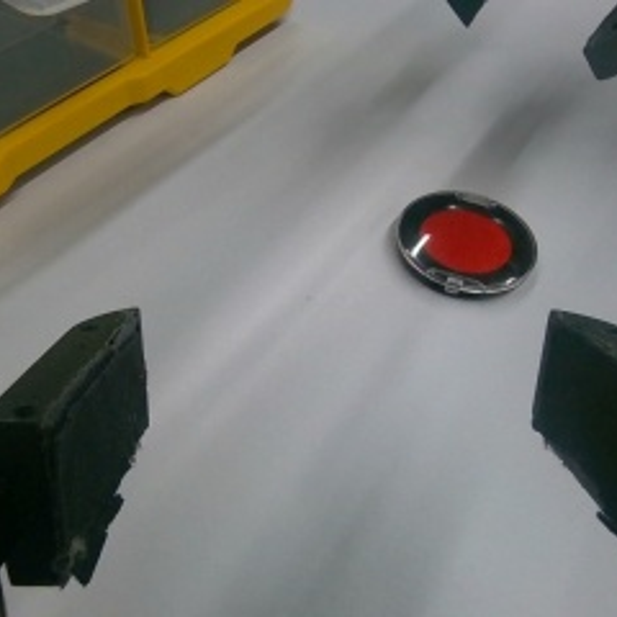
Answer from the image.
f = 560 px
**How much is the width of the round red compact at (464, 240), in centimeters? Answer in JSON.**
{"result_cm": 6.3}

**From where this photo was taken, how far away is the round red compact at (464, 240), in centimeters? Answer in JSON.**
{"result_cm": 25.1}

